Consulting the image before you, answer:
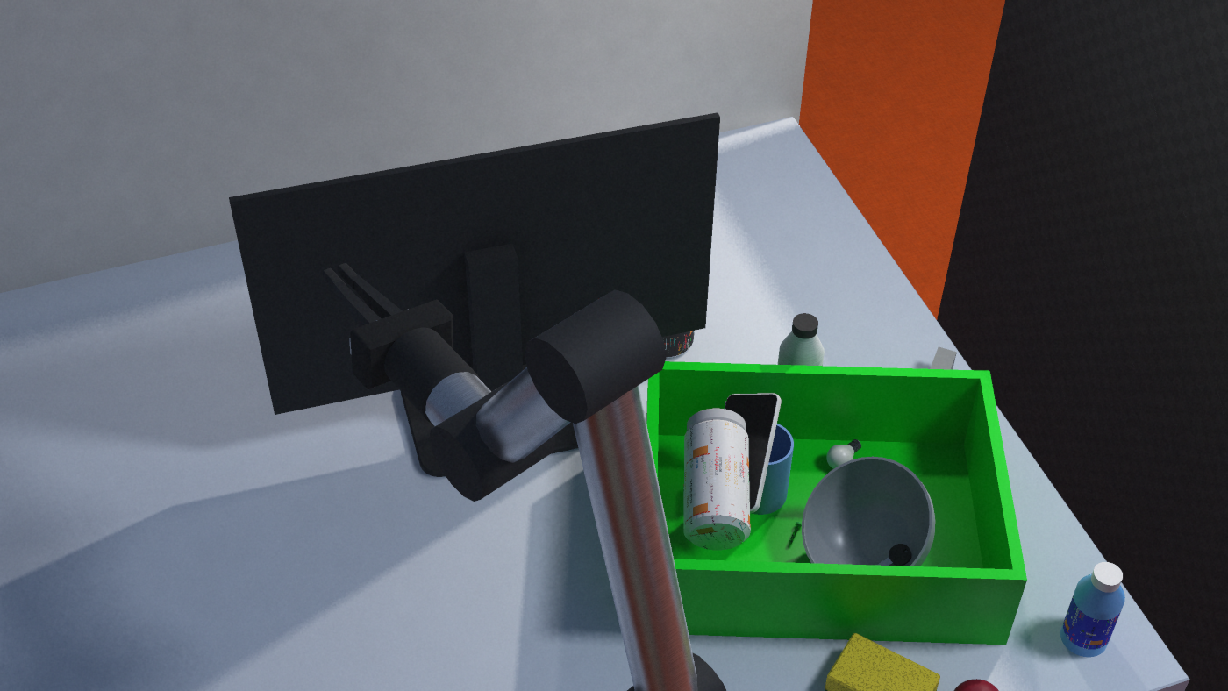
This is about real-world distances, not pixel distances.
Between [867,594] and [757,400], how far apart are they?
0.264m

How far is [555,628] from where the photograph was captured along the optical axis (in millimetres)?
1790

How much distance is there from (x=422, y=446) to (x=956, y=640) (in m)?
0.663

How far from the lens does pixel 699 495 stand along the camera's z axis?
1.739 metres

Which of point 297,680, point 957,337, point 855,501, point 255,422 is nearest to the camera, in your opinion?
point 297,680

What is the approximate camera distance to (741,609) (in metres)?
1.747

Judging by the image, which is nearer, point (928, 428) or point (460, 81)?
point (928, 428)

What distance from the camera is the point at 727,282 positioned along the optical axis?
7.143 feet

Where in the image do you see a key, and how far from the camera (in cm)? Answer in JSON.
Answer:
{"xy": [897, 556], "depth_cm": 181.6}

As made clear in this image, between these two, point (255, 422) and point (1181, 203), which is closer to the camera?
point (255, 422)

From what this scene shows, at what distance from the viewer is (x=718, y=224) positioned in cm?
225.8

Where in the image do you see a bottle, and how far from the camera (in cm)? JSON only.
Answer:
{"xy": [1094, 611], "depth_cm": 171.3}

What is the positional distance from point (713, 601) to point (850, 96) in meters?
2.352

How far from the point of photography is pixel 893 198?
361.9cm

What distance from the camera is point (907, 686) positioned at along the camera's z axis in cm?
170.4

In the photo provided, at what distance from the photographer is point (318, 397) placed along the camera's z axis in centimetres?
189.9

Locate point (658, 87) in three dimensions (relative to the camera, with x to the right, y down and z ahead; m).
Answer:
(0.063, -0.366, 2.300)

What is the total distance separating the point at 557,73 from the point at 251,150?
42.5 cm

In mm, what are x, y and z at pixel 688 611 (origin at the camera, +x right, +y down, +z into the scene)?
(80, 287, 1754)
